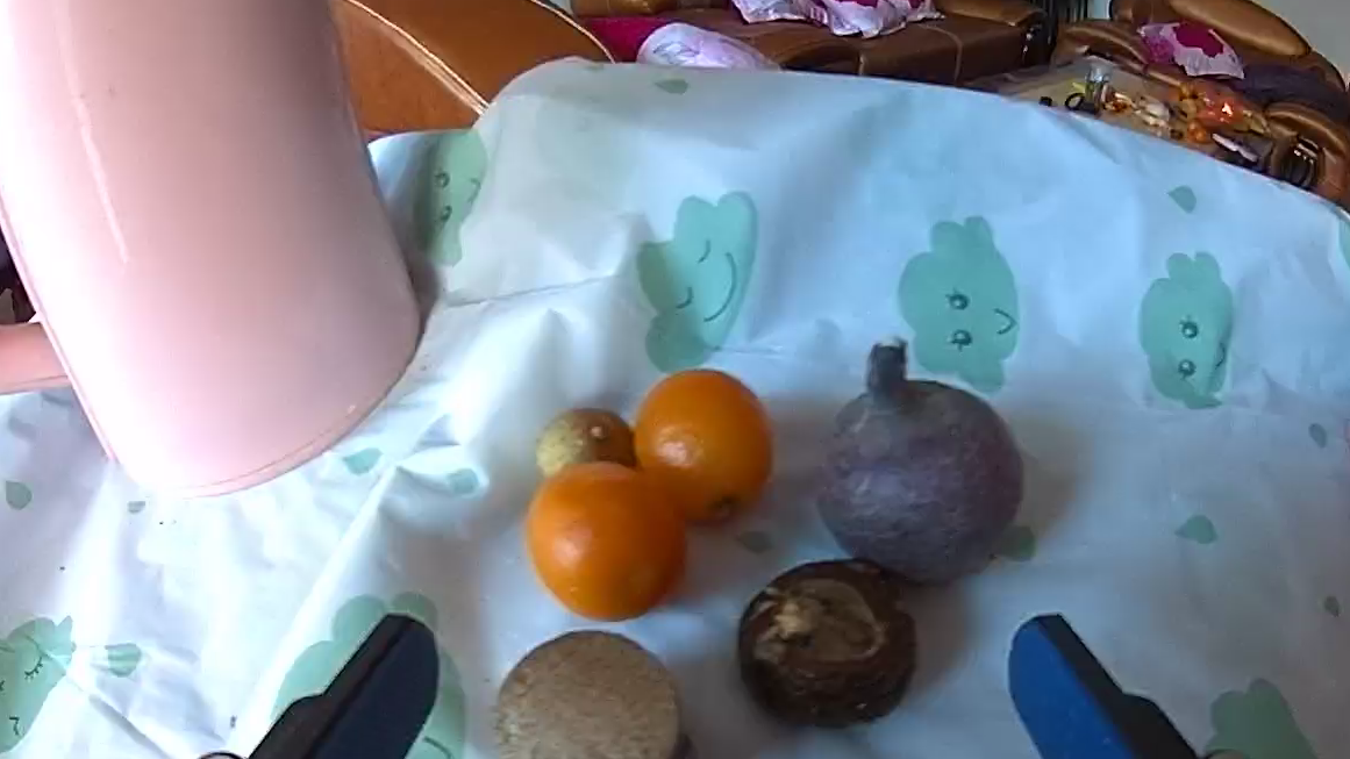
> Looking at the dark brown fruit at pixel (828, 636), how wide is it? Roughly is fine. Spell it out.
Thirty-seven millimetres
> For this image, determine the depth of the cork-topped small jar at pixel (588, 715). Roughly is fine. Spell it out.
One hundred sixteen millimetres
